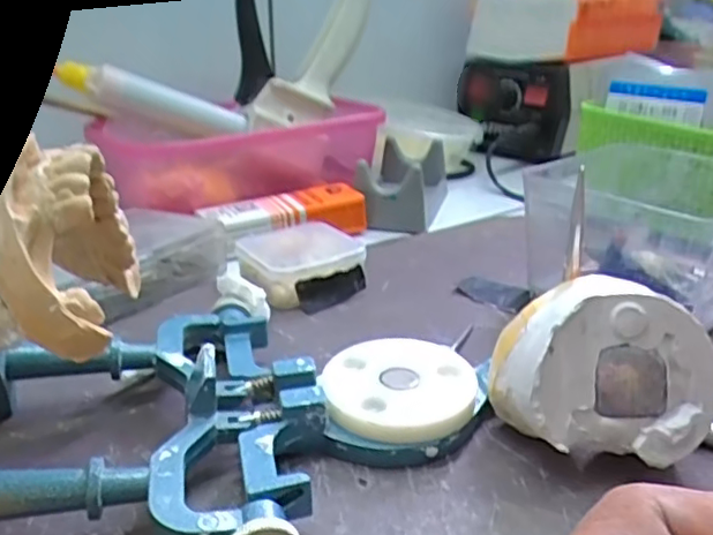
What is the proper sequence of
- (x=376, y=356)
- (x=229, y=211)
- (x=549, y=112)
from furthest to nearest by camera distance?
1. (x=549, y=112)
2. (x=229, y=211)
3. (x=376, y=356)

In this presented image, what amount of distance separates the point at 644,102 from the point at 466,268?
0.627ft

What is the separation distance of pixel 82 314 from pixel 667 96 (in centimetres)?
39.9

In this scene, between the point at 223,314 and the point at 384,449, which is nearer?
the point at 384,449

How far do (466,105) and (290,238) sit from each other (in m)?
0.323

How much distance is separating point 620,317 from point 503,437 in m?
0.060

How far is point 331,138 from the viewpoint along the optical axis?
473 mm

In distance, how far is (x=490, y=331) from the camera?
30.9 centimetres

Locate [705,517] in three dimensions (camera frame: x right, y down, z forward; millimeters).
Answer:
(56, 40, 108)

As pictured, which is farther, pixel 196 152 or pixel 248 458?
pixel 196 152

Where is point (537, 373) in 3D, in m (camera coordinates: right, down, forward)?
(0.055, 0.032, 0.208)

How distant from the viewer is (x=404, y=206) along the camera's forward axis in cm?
43.5

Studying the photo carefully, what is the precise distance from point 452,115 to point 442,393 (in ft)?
1.274

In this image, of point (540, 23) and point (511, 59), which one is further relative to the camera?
point (511, 59)

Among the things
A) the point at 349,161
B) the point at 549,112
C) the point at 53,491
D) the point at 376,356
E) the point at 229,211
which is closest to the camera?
the point at 53,491

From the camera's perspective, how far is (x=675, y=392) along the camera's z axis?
0.212 meters

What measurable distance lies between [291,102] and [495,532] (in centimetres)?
33.6

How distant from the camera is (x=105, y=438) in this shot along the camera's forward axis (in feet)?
0.787

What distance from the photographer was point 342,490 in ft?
0.707

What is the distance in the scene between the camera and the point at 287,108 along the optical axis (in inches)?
18.18

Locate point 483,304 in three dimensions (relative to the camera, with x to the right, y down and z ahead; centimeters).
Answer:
(6.2, 1.8, 33.2)

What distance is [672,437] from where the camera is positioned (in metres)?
0.209

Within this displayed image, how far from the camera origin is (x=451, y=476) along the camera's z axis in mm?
220
